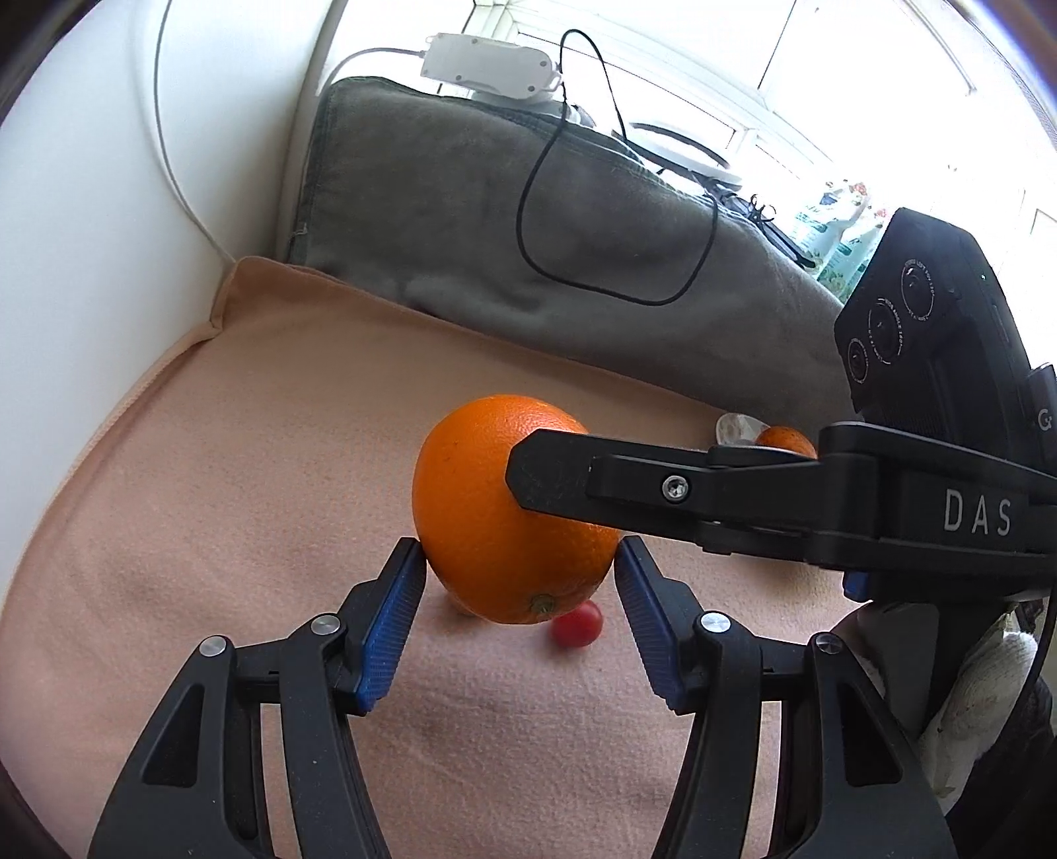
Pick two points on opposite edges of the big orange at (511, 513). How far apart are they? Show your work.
Real size ≈ 6.5 cm
Endpoints: (476, 401), (545, 620)
Size in the image = √((545 - 476)² + (620 - 401)²) = 230 px
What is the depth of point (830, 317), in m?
0.312
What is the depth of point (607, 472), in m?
0.076
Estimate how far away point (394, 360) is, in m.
0.286
